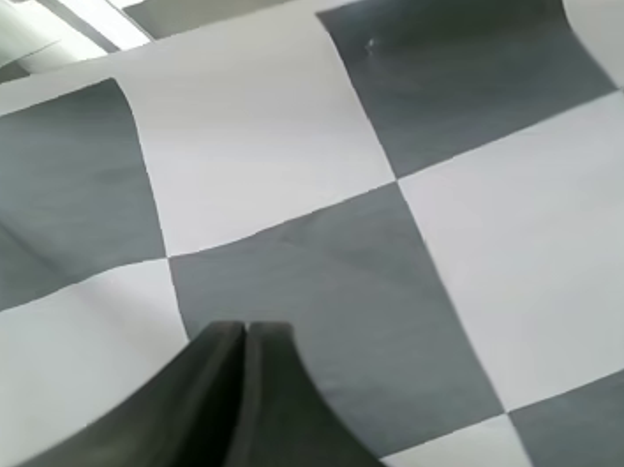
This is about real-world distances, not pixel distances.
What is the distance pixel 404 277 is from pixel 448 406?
76mm

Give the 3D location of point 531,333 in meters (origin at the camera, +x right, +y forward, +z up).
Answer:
(0.122, 0.386, -0.056)

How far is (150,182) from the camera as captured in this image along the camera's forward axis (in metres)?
0.45

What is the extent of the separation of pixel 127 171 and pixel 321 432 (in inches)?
15.66

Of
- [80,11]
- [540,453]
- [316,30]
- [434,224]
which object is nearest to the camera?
[540,453]

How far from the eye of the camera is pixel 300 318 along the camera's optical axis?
418 mm

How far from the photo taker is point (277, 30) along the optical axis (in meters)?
0.45

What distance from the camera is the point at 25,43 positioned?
250.3 cm

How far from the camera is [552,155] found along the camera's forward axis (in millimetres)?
408

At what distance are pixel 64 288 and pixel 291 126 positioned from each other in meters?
0.18

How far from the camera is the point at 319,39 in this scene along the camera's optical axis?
0.45 metres

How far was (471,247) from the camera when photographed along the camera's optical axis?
0.41 m

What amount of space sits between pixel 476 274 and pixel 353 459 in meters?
0.34

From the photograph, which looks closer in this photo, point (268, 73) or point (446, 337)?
point (446, 337)

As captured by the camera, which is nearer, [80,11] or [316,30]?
[316,30]

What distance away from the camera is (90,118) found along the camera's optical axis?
1.506 feet

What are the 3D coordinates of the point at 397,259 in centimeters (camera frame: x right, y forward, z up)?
(5.1, 41.4, -1.5)

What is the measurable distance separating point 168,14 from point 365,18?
3161 millimetres

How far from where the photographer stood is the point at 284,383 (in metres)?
0.09

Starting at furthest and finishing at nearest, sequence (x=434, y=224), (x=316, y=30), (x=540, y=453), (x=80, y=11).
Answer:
1. (x=80, y=11)
2. (x=316, y=30)
3. (x=434, y=224)
4. (x=540, y=453)

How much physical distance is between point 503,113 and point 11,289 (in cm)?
33.1

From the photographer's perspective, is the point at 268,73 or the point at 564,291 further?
the point at 268,73

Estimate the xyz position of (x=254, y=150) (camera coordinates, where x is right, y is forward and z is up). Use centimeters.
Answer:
(-3.7, 44.6, 5.5)
